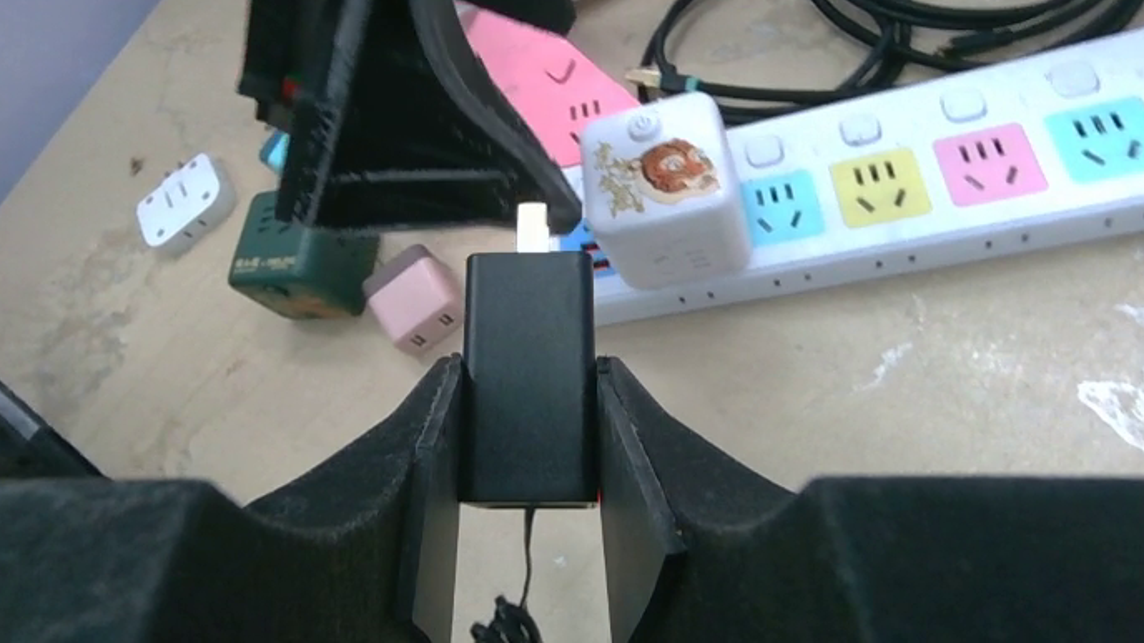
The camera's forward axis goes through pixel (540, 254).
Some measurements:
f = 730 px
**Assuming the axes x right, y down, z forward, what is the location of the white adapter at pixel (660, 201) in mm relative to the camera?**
[44, -19, 267]

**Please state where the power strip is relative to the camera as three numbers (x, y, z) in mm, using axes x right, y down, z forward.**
[199, -41, 283]

